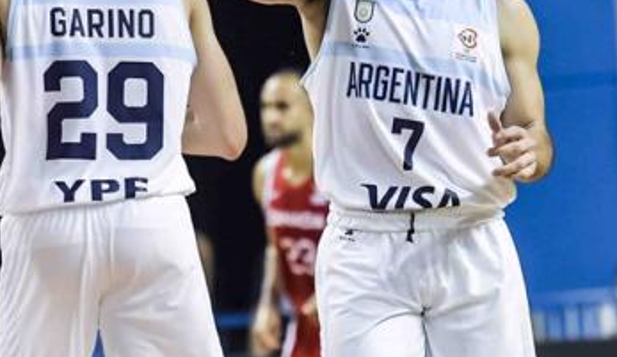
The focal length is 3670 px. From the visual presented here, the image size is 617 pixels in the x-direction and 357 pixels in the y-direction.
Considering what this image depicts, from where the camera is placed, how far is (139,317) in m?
9.63

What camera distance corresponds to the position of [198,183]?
22.4 m

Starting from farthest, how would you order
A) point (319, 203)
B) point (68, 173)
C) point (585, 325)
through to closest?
point (585, 325) > point (319, 203) > point (68, 173)

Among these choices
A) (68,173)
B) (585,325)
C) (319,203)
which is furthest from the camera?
(585,325)

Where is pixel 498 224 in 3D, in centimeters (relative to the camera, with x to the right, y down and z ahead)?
(53, 13, 1018)

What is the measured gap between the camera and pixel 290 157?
1475 centimetres

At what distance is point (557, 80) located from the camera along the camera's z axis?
911 inches

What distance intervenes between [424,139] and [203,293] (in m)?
0.75

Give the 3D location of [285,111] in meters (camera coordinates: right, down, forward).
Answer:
(-0.09, -0.27, 14.66)

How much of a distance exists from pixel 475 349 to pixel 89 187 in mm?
1175

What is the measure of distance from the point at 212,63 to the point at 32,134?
68cm

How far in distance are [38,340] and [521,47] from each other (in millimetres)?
1683

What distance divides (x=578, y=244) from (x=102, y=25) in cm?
1383

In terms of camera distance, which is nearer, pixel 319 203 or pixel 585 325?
pixel 319 203

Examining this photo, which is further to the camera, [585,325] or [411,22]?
[585,325]

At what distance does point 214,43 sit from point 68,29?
615mm

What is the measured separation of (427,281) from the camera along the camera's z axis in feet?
32.6

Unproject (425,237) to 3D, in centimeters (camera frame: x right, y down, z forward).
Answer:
(32, 16, 998)

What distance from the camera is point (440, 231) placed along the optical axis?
1000 centimetres

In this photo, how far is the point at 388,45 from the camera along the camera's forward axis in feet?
33.0

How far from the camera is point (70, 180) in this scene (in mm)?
9559

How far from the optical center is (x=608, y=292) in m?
22.7

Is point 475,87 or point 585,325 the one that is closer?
point 475,87
